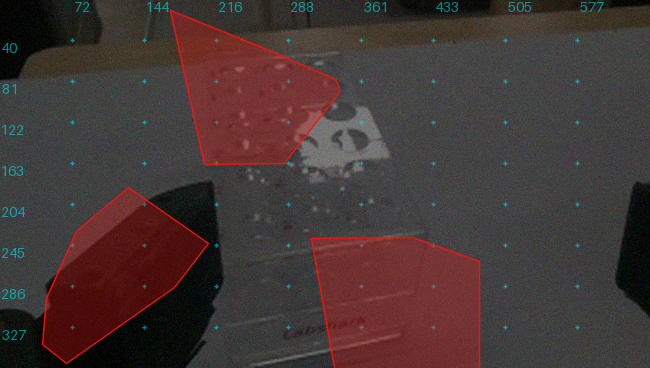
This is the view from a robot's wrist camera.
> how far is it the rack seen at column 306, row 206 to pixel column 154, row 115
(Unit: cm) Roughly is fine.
22
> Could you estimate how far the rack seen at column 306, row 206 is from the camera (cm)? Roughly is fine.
19
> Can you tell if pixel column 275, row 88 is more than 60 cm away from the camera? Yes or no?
no
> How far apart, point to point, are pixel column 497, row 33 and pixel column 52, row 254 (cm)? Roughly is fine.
48
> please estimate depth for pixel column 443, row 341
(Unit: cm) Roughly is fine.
22
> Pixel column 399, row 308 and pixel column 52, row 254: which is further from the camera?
pixel column 52, row 254
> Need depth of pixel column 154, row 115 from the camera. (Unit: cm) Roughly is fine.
36
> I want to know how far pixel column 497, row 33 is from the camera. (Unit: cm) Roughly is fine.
53
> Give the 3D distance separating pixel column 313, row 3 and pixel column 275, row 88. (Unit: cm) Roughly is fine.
224
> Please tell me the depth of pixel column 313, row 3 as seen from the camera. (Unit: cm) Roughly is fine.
234
